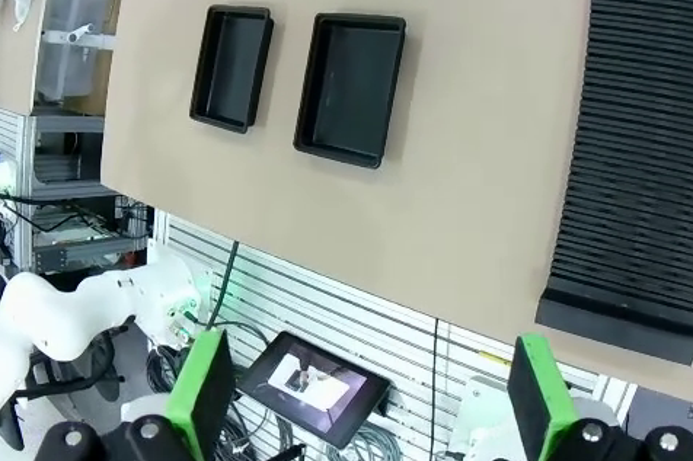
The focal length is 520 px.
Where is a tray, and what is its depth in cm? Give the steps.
Position in the image: (355, 51)
Opposite edges: (336, 160), (362, 15)
Size in the image = √((362 - 336)² + (160 - 15)²) = 147 px
Real size ≈ 19.1 cm
Distance = focal length · real size / size in the image = 520 · 19.1 / 147 = 67.6 cm
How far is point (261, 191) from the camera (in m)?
0.787
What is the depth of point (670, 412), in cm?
121.5
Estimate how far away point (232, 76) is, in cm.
80.6
